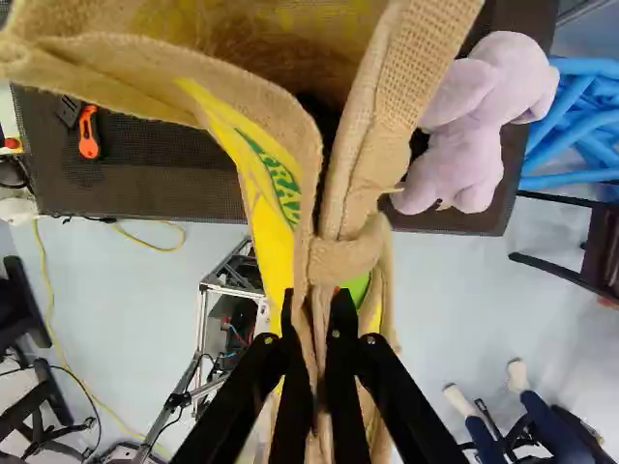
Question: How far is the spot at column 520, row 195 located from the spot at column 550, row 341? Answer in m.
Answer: 1.076 meters.

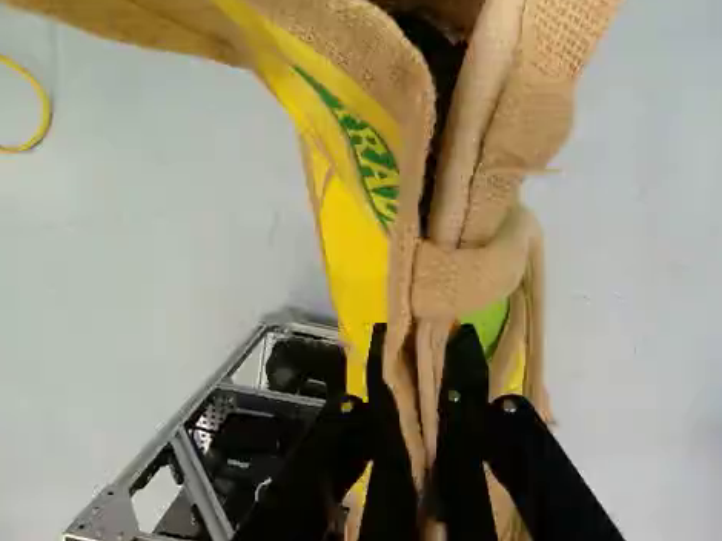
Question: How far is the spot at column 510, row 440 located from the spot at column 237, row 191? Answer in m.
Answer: 0.837 meters.

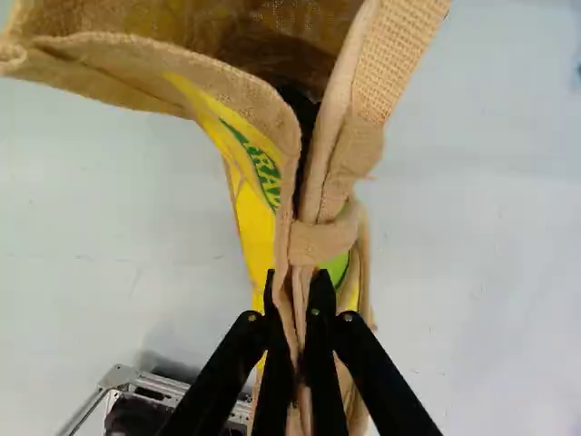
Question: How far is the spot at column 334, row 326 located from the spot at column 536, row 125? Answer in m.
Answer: 0.654 meters.

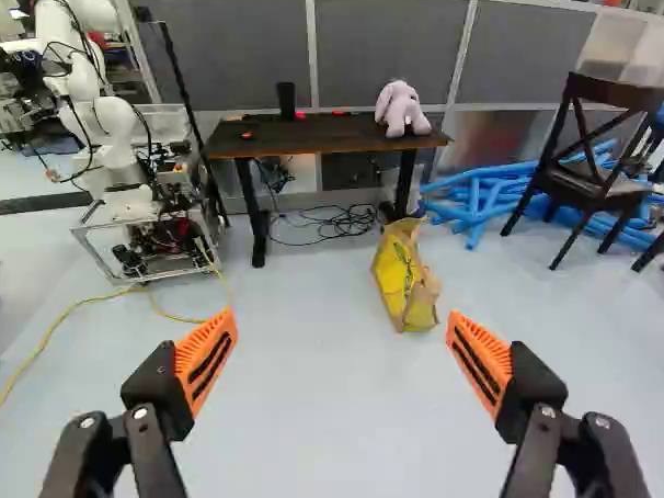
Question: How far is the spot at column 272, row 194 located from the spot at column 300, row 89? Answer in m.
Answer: 0.681 meters.

